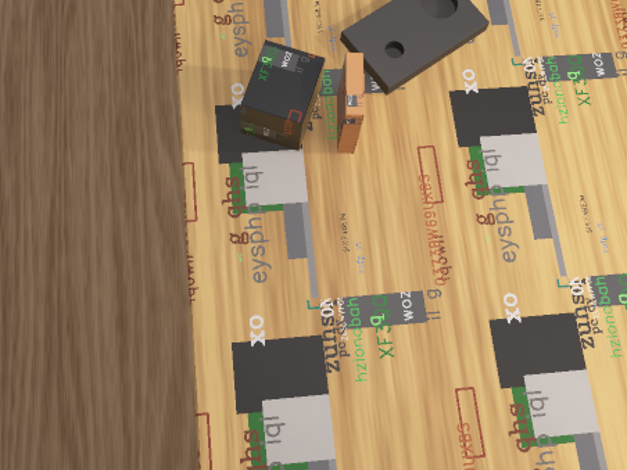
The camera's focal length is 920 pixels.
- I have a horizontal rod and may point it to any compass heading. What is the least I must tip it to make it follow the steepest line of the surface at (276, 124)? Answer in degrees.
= 89
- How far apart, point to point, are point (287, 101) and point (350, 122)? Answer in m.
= 0.054
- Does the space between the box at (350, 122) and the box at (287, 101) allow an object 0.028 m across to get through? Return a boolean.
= False
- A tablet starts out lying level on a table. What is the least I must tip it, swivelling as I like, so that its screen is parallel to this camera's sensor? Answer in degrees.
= 18
